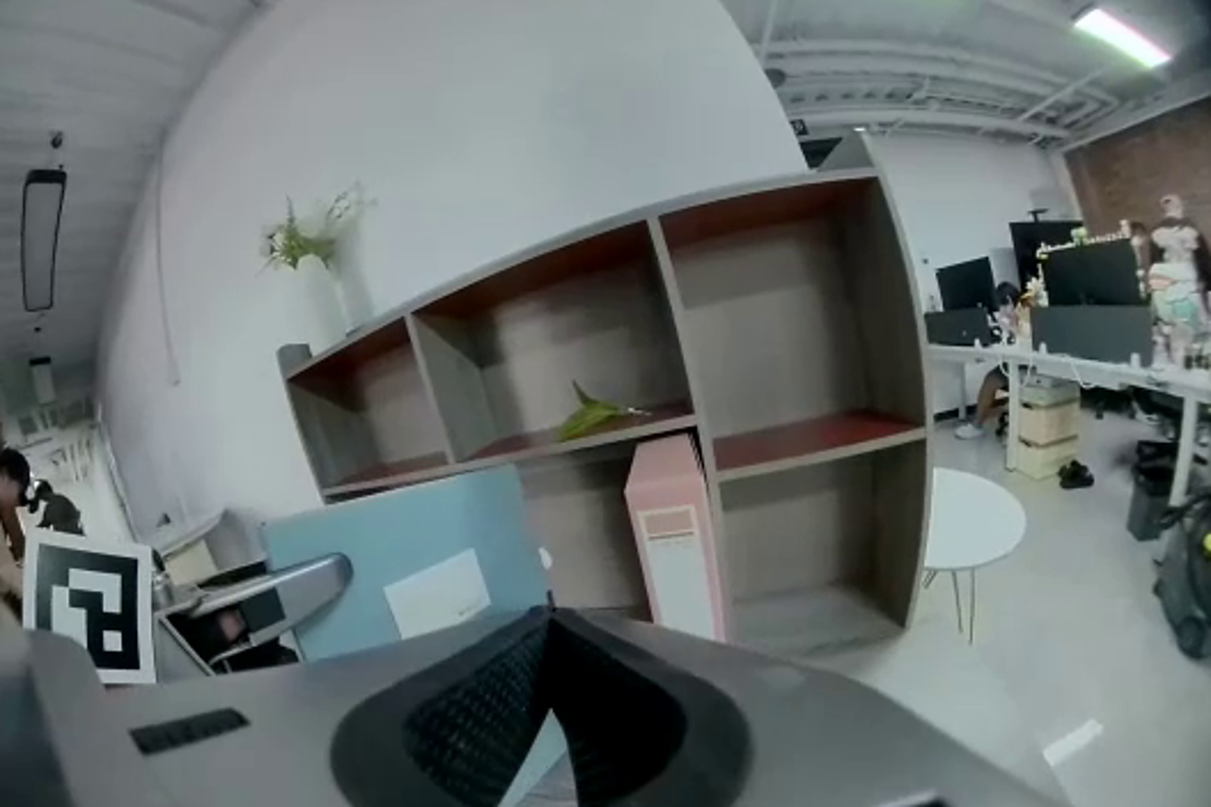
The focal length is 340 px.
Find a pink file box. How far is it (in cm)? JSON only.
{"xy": [668, 498], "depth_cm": 24.3}
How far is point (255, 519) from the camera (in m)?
0.956
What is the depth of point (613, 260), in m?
0.422
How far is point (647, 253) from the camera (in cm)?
41.5
